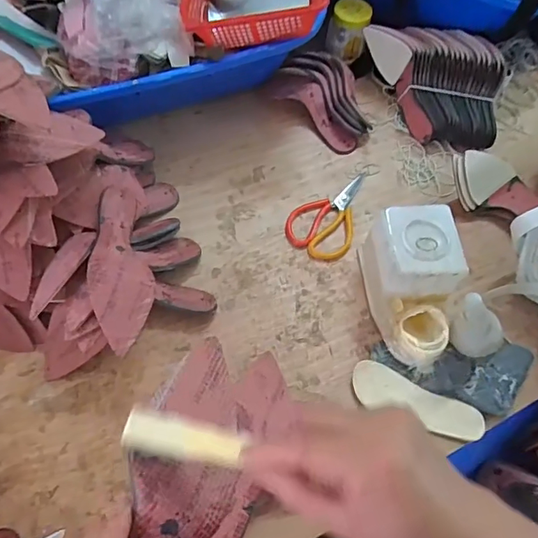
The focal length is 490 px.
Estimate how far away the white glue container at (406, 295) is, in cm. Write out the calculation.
Edge pixels: (391, 206), (428, 365)
Real span ≈ 23.3 cm
Apparent span = sqrt((428 - 391)^2 + (365 - 206)^2) = 163 px
Distance from the camera = focal length * real span / apparent span = 490 * 23.3 / 163 = 70.0 cm
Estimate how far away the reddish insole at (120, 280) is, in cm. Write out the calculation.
Edge pixels: (103, 192), (134, 342)
Real span ≈ 20.3 cm
Apparent span = sqrt((134 - 103)^2 + (342 - 192)^2) = 153 px
Distance from the camera = focal length * real span / apparent span = 490 * 20.3 / 153 = 65.0 cm
